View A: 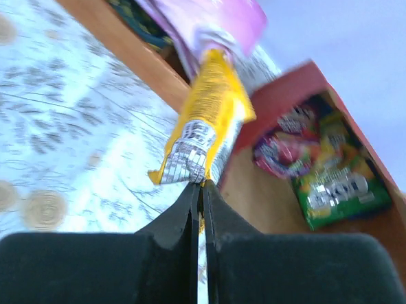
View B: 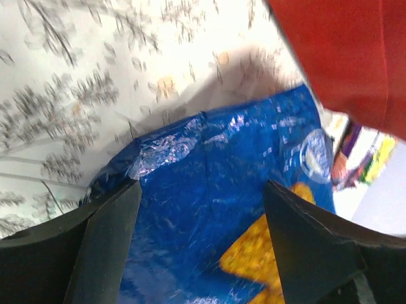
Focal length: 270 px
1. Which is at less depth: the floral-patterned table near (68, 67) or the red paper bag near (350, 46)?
The floral-patterned table
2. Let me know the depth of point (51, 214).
0.125 m
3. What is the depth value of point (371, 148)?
0.385 m
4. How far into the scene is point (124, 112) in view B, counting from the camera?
0.130 m
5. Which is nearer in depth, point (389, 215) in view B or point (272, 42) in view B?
Point (272, 42) in view B
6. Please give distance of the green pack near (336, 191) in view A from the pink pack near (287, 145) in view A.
0.120 m
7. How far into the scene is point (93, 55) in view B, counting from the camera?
0.110 m
